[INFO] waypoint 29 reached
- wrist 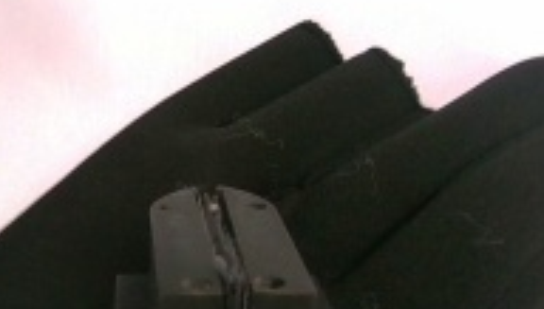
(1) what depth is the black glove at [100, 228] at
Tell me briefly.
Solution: 6.3 inches, roughly.
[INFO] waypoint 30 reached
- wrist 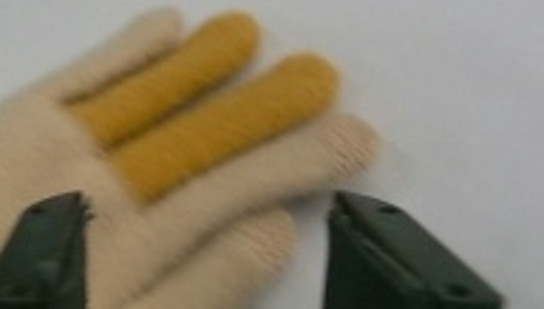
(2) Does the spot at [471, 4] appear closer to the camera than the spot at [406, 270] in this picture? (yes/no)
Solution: no
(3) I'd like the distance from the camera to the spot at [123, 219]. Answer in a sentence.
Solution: The spot at [123, 219] sits about 6.0 inches away.
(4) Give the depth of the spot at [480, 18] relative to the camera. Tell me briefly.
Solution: Roughly 7.9 inches.
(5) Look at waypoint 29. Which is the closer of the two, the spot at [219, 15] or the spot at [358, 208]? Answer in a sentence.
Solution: The spot at [358, 208] is in front.
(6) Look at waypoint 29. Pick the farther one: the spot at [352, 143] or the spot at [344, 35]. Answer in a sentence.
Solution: The farther one is the spot at [344, 35].
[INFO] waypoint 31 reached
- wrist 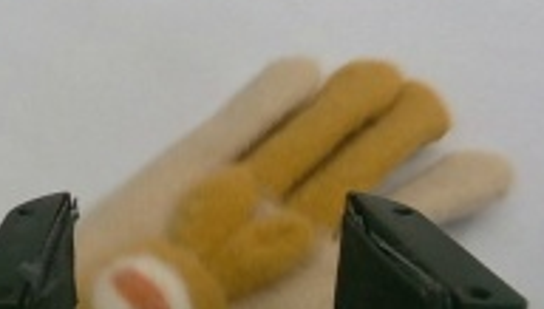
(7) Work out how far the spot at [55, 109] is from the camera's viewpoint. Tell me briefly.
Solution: Maybe 7.6 inches.
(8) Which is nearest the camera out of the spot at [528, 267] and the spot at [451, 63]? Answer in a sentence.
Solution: That's the spot at [528, 267].
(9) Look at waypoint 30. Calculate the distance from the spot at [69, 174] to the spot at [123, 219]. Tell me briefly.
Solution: Approximately 0.7 inches.
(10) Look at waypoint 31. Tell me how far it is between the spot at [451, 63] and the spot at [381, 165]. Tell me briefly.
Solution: ~2.3 inches
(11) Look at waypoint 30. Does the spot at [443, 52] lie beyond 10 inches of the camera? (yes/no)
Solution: no
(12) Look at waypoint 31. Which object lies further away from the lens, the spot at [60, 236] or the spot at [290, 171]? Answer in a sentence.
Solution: The spot at [290, 171] is deeper.
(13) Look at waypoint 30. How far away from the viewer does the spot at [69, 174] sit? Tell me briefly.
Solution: About 5.9 inches from the camera.
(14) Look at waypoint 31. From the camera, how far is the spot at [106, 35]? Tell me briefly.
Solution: 8.5 inches from the camera.
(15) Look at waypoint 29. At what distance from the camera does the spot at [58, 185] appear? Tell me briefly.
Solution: Looks like 6.6 inches.
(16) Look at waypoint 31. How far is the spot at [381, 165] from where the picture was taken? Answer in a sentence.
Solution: Its depth is about 7.6 inches.
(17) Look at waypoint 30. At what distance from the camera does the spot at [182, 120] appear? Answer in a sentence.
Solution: Its depth is about 6.5 inches.
